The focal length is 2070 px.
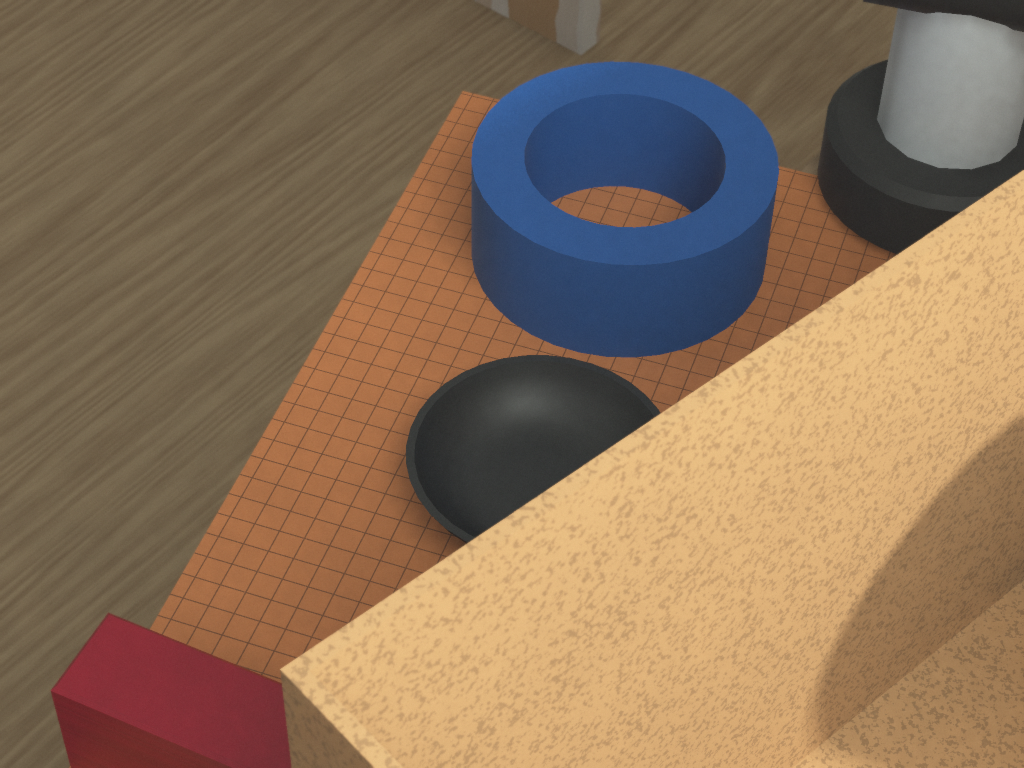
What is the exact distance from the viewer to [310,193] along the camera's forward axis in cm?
208.4

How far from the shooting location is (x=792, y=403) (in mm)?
496

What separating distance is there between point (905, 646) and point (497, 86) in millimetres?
1600

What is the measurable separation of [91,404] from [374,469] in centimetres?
119.7

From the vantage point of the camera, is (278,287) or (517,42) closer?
(278,287)

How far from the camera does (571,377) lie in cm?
74.5

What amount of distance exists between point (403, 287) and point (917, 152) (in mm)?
205

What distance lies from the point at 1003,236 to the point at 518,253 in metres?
0.264

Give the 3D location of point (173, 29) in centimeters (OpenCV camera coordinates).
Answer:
(-36.9, -38.7, 226.1)

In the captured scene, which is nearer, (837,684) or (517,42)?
(837,684)

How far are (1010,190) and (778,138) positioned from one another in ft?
5.439

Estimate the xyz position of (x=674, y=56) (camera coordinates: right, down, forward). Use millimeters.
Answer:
(176, -354, 2242)

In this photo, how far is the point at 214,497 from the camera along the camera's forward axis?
1814mm

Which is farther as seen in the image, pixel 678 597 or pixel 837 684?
pixel 837 684

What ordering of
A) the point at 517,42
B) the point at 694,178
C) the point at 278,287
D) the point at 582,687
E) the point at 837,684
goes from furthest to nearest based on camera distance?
the point at 517,42 → the point at 278,287 → the point at 694,178 → the point at 837,684 → the point at 582,687

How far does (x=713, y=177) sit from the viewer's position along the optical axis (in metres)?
0.803

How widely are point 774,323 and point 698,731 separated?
9.71 inches

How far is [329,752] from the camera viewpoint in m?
0.416

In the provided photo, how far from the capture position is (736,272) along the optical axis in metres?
0.767

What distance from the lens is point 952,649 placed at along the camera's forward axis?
685 mm

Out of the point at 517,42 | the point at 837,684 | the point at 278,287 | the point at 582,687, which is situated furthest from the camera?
the point at 517,42

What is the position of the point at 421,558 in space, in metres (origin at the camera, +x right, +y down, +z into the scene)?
(-0.031, 0.060, 0.710)

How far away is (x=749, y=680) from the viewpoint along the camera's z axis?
0.583 metres
